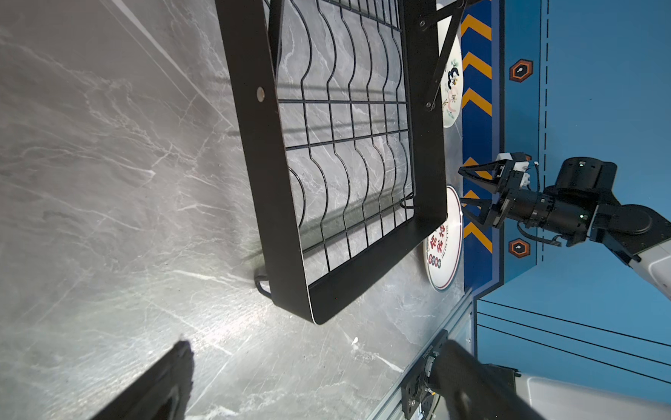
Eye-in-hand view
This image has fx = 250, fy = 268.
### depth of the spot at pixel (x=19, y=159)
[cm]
12.0 centimeters

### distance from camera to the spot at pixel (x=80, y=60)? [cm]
13.6 centimeters

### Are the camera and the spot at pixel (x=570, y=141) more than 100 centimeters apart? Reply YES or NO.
NO

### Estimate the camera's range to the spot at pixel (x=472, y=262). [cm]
74.3 centimeters

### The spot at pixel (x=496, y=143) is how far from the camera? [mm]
666 millimeters

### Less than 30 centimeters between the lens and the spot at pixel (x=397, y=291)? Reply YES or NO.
NO

